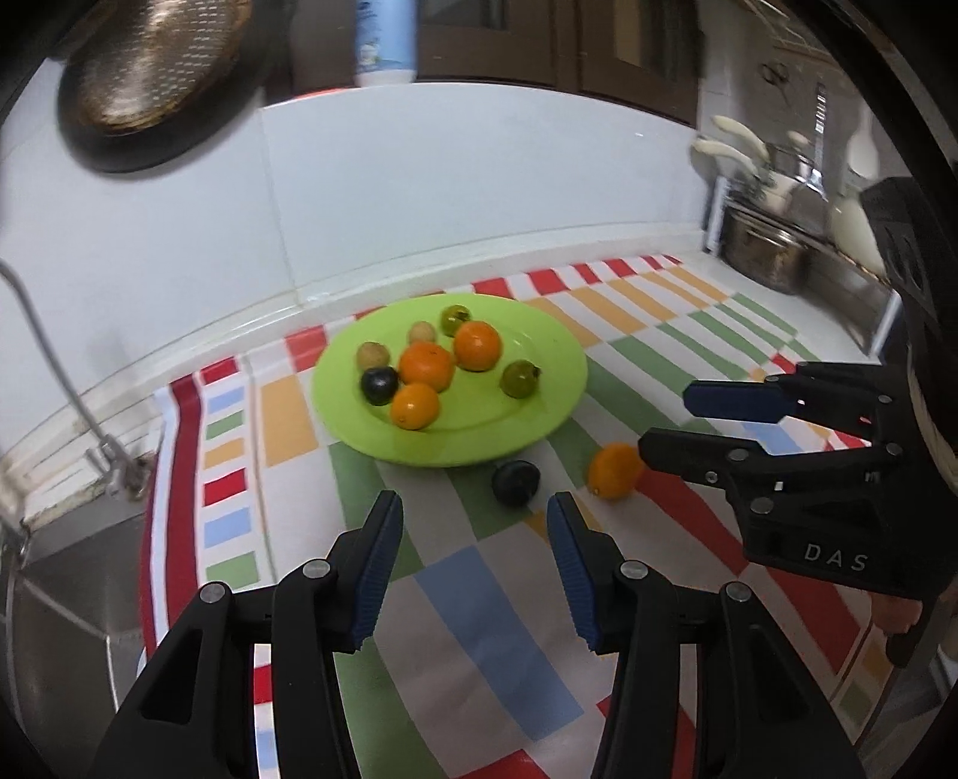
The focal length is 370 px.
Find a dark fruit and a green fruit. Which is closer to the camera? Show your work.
Dark fruit: pixel (514, 480), depth: about 20.0 cm
Green fruit: pixel (520, 377), depth: about 25.9 cm
Depths: 20.0 < 25.9
Closer: dark fruit
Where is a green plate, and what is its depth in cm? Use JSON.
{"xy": [480, 425], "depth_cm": 25.2}
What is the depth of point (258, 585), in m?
0.169
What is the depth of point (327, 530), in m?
0.199
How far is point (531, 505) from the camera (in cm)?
21.1
